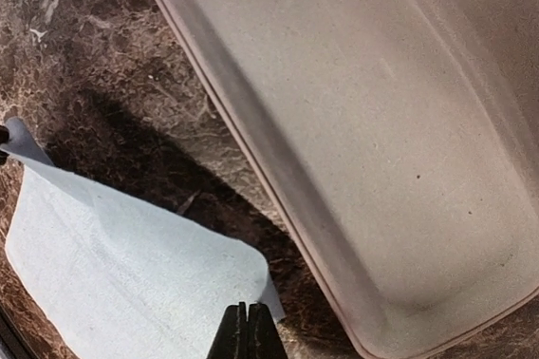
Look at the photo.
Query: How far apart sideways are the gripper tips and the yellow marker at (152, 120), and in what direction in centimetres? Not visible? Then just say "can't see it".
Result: can't see it
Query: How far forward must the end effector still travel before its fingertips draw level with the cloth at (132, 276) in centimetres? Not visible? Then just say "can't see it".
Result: 2.8 centimeters.
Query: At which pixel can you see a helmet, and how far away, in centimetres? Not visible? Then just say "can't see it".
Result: can't see it
